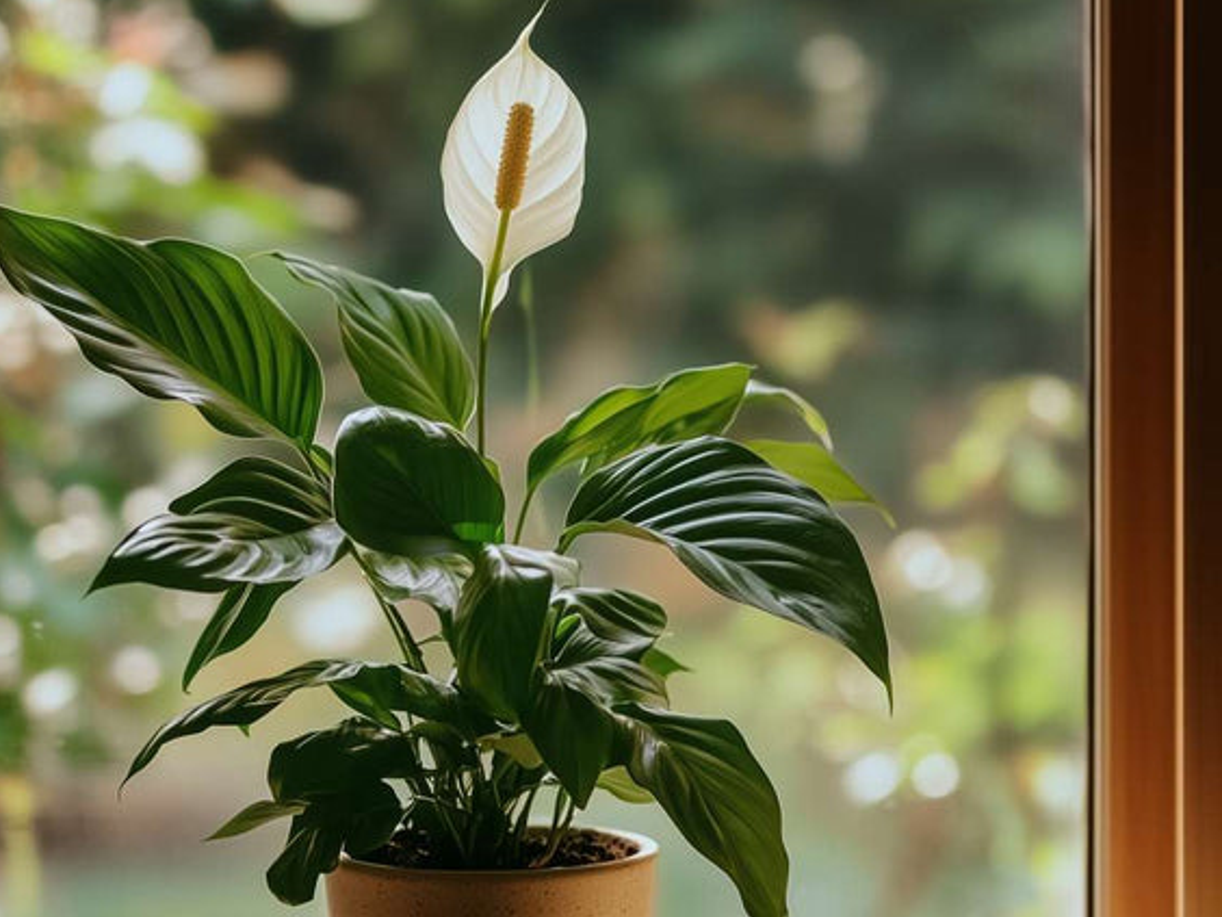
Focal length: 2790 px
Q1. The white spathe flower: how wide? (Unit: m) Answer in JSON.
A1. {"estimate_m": 0.06}

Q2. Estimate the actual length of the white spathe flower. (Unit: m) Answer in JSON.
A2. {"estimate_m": 0.14}

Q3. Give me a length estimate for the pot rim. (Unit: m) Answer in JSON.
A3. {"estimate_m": 0.14}

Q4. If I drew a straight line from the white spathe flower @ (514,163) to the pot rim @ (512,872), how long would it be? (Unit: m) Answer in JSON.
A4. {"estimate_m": 0.31}

